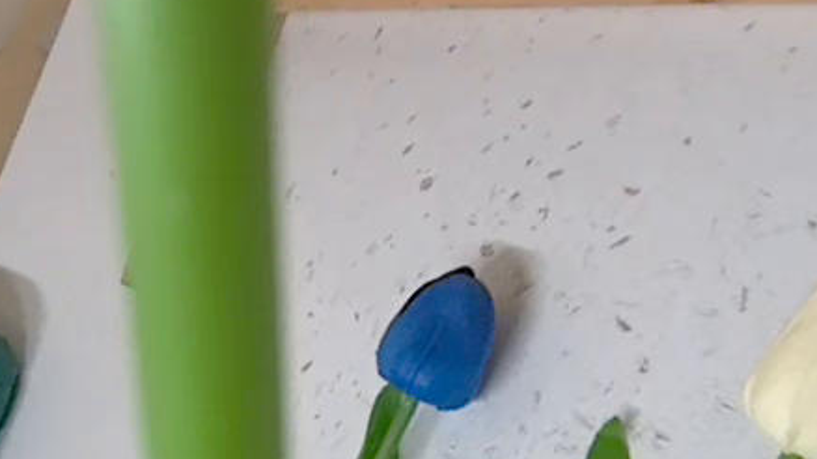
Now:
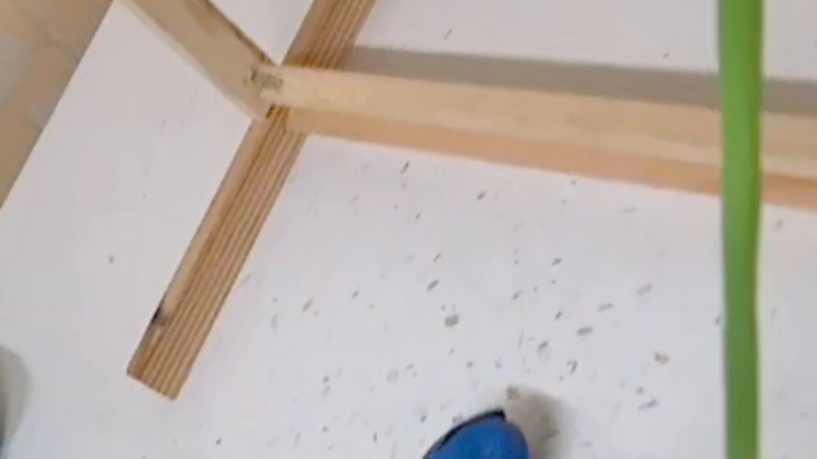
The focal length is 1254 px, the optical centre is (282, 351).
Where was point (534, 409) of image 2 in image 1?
[506, 264]
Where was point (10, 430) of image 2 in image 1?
[29, 356]
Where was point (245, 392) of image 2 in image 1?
hidden
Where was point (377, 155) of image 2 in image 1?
[352, 23]
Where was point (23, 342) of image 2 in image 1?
[37, 268]
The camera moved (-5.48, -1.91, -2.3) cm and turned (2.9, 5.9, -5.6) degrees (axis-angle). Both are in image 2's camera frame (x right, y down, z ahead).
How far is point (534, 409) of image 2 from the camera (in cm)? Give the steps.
Match in image 1: (506, 264)
Lens distortion: small
Without the rotation = (506, 264) rotated by (-2.9, -5.9, 5.6) degrees = (379, 344)
Parallax in x = 379 - 534 = -155 px
Pixels from centre = 379 - 282 = 97 px
Depth = (focal length * move right - pixels from centre * move ahead) / parallax = (1254 * (-5.48) - 97 * (-2.3)) / (-155) = (-6871.92 - (-223.1)) / (-155) = -6648.82 / (-155) = 42.9 cm
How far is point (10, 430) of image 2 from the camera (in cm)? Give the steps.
Match in image 1: (29, 356)
Lens distortion: small
Without the rotation = (29, 356) rotated by (-2.9, -5.9, 5.6) degrees = (-111, 389)
Parallax in x = -111 - 10 = -121 px
Pixels from centre = -111 - 282 = -393 px
Depth = (focal length * move right - pixels from centre * move ahead) / parallax = (1254 * (-5.48) - (-393) * (-2.3)) / (-121) = (-6871.92 - 903.9) / (-121) = -7775.82 / (-121) = 64.3 cm
